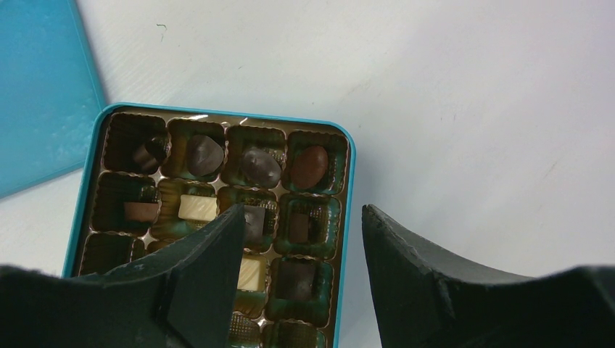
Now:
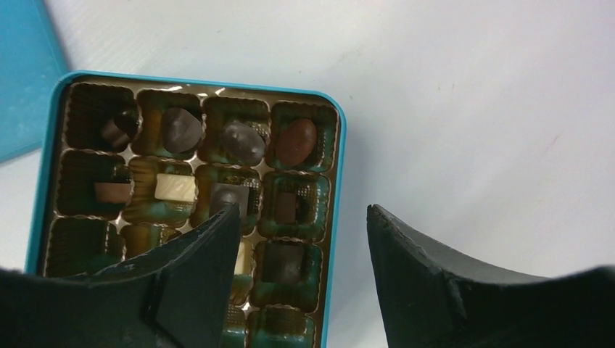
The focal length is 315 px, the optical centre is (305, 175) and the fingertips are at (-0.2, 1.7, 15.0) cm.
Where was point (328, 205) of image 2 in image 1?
[339, 225]
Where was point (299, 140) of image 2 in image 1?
[312, 165]
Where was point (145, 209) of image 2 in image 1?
[169, 227]
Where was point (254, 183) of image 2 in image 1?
[270, 205]
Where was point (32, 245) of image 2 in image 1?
[68, 258]
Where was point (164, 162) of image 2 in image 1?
[188, 184]
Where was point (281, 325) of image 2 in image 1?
[292, 343]
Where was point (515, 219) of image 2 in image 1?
[518, 241]
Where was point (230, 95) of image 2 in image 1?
[251, 124]
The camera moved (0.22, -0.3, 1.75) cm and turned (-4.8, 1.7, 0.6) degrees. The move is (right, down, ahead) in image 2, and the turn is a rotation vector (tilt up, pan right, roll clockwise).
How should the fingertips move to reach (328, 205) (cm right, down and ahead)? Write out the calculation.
In image 1: (339, 225)
Lens distortion: small
Corrected for the turn = (339, 225) rotated by (4.8, -1.7, -0.6) degrees = (330, 198)
Disparity in y = 198 - 205 = -7 px, too small to triangulate
Depth by eye ≈ 19.1 cm
Right of the camera = (x - centre x) * depth / focal length = (328 - 305) * 19.1 / 315 = 1.4 cm
Down from the camera = (y - centre y) * depth / focal length = (205 - 175) * 19.1 / 315 = 1.8 cm
From the fingertips = (right, down, depth) - fingertips = (1.4, 1.8, 19.1) - (-0.2, 1.7, 15.0) = (1.6, 0.1, 4.1) cm
Is that point where the fingertips would close? no
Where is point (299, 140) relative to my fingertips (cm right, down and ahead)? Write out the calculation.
In image 1: (312, 165)
Lens distortion: small
Corrected for the turn = (312, 165) rotated by (4.8, -1.7, -0.6) degrees = (302, 138)
Disparity in x = 302 - 299 = 3 px, too small to triangulate
Depth by eye ≈ 21.9 cm
Right of the camera = (x - centre x) * depth / focal length = (299 - 305) * 21.9 / 315 = -0.4 cm
Down from the camera = (y - centre y) * depth / focal length = (140 - 175) * 21.9 / 315 = -2.4 cm
From the fingertips = (right, down, depth) - fingertips = (-0.4, -2.4, 21.9) - (-0.2, 1.7, 15.0) = (-0.2, -4.1, 6.9) cm
Is that point where the fingertips would close? no
